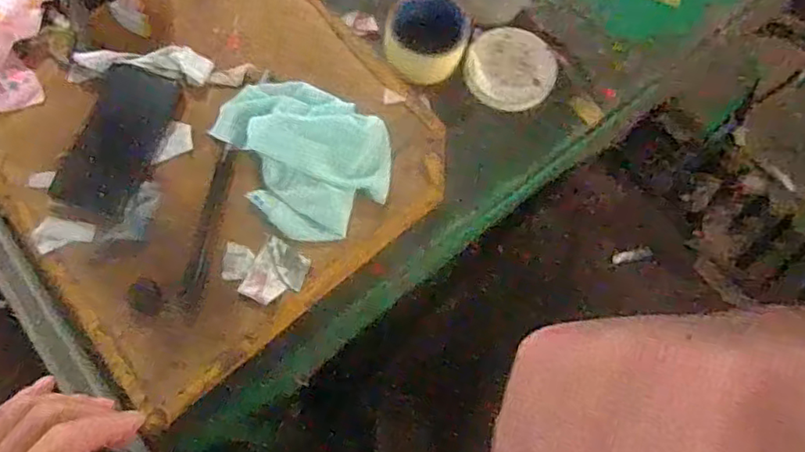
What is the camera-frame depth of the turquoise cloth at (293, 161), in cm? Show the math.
Edges: (210, 135), (389, 135)
Real span across the view ~ 17.4 cm
Span in the image = 389 - 210 = 179 px
Focal length ~ 590 px
Depth = focal length * real span / span in the image = 590 * 17.4 / 179 = 57.4 cm
